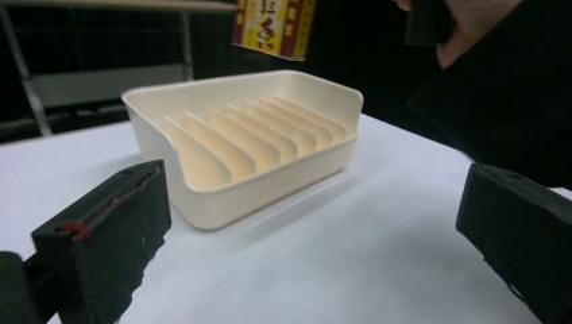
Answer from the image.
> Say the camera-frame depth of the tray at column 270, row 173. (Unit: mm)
258 mm
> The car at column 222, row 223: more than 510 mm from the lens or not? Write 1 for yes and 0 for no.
I don't see any car in this image.
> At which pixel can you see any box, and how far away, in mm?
column 273, row 26, 217 mm
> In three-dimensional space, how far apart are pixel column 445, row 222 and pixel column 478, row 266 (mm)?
55 mm
